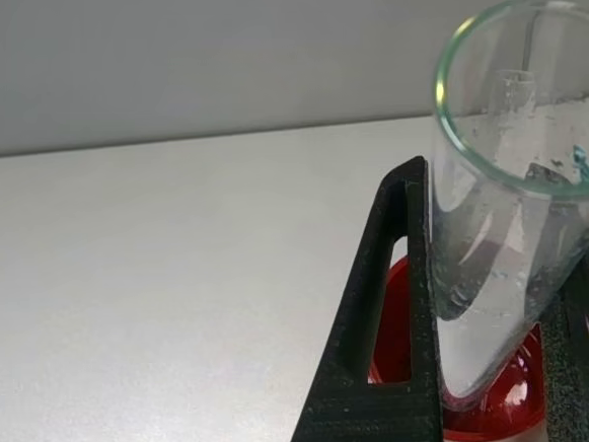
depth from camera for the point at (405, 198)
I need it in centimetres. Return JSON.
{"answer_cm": 12.0}
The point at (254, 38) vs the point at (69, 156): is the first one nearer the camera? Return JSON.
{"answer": true}
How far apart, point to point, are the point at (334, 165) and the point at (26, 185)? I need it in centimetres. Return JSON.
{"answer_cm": 20.2}
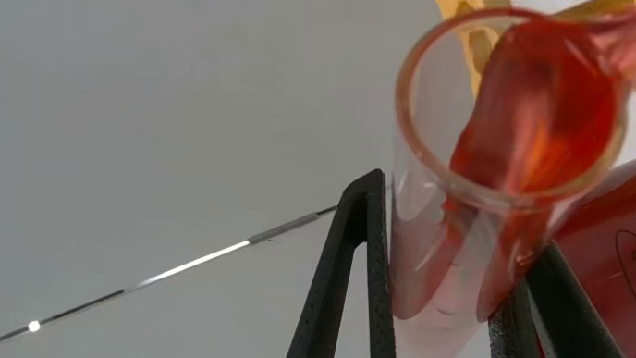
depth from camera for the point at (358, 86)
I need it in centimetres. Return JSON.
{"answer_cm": 39.1}
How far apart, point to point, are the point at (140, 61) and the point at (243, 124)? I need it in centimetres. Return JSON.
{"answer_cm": 7.3}
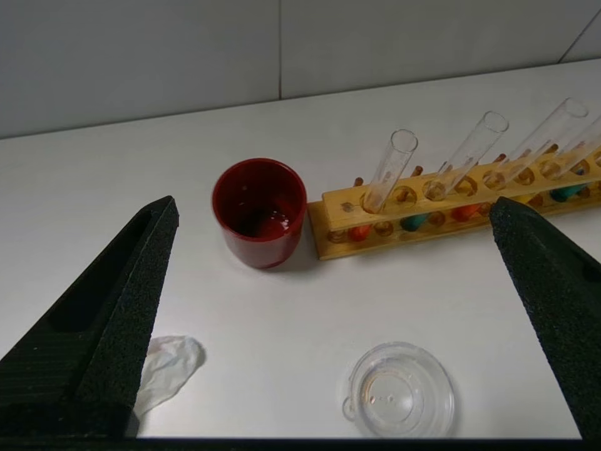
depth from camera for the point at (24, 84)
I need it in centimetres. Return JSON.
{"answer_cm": 42.2}
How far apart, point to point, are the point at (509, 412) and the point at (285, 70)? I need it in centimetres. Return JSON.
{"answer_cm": 42.7}
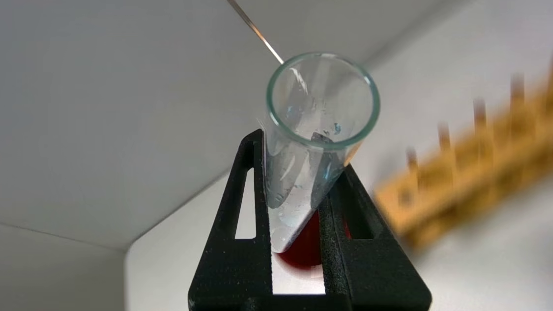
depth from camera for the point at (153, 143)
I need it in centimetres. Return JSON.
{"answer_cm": 39.5}
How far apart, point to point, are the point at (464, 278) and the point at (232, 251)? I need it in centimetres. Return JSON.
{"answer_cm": 27.1}
